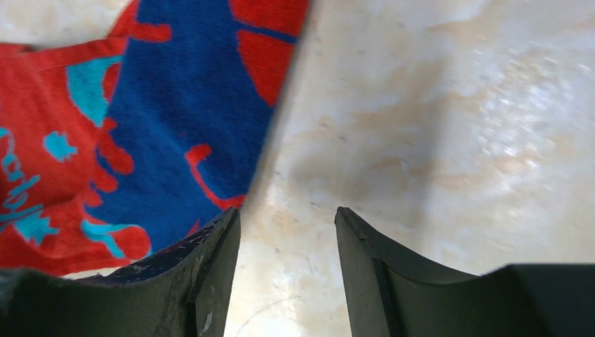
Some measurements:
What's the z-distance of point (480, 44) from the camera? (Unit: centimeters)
11.2 cm.
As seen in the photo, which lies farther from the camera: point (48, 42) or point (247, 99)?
Point (48, 42).
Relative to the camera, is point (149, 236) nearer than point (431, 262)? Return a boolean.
False
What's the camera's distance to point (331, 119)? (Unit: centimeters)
14.4 cm.
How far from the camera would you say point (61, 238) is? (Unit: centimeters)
24.5 cm.
